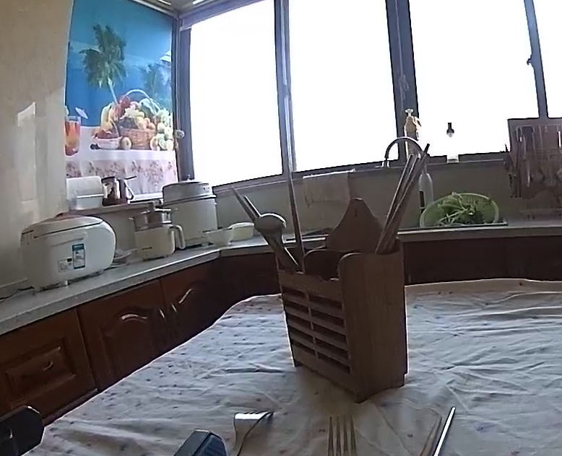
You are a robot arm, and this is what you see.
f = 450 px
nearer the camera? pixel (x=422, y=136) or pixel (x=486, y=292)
Pixel (x=486, y=292)

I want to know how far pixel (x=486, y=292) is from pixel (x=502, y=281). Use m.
About 0.04 m

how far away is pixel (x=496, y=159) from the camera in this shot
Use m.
About 1.79 m

